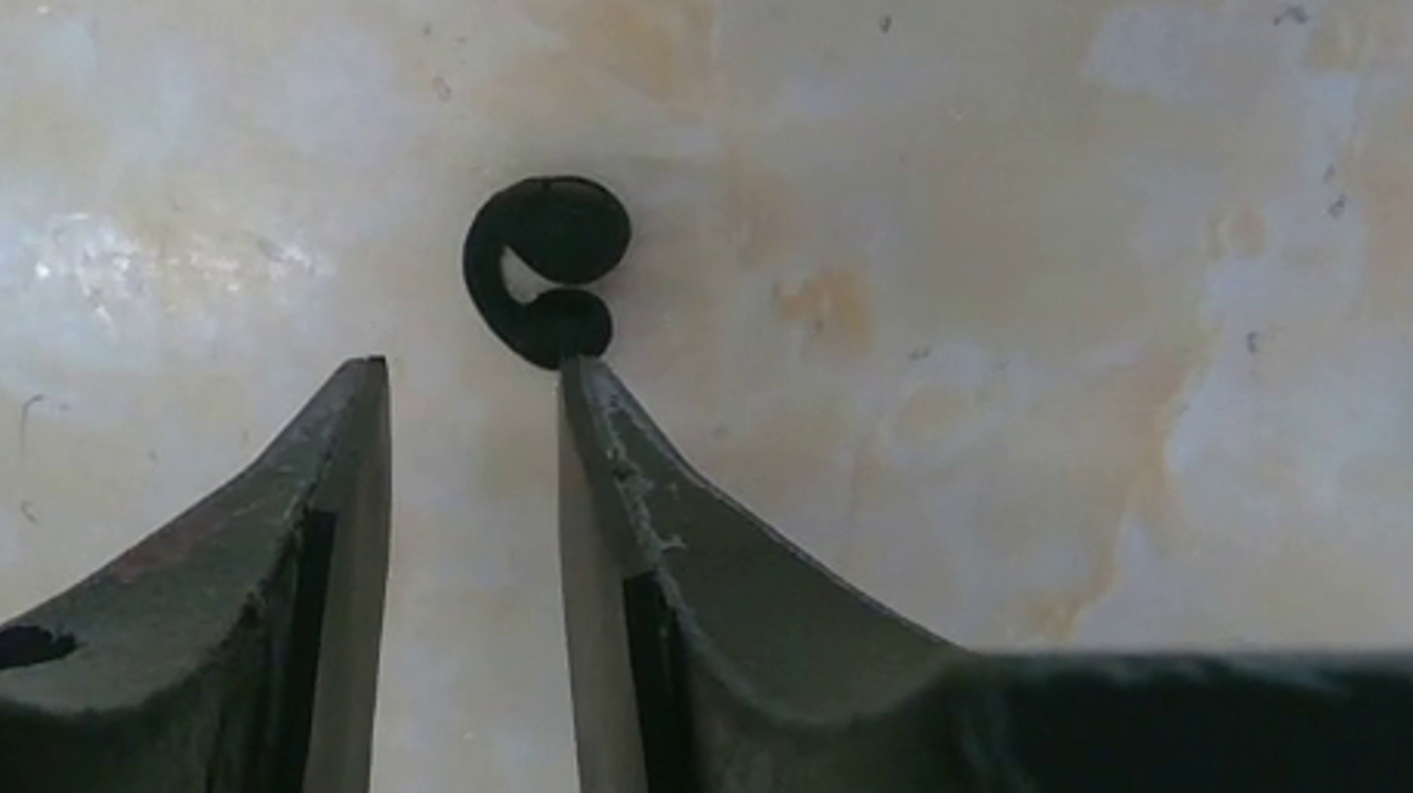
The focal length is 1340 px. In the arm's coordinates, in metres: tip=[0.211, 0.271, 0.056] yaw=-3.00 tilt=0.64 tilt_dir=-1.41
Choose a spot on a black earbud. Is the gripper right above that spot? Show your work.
Black earbud: pixel (550, 220)
Going straight down, the gripper lands at: (483, 284)
Gap right in the picture: about 0.009 m
Gap up in the picture: about 0.010 m
Picture right, in the arm's axes = (cos(yaw), sin(yaw)) = (cos(-3.00), sin(-3.00)) = (-0.990, -0.141)
Picture up, in the arm's axes = (-sin(yaw), cos(yaw)) = (0.141, -0.990)
Move = gap right * picture right + gap up * picture up = 0.009 * (-0.990, -0.141) + 0.010 * (0.141, -0.990) = (-0.007, -0.011) m
New position = tip + move = (0.211, 0.271) + (-0.007, -0.011) = (0.204, 0.260) m
Length of the move = sqrt((-0.007)^2 + (-0.011)^2) = 0.013 m
Lined up (within 0.02 m)? 0.013 < 0.02, so yes
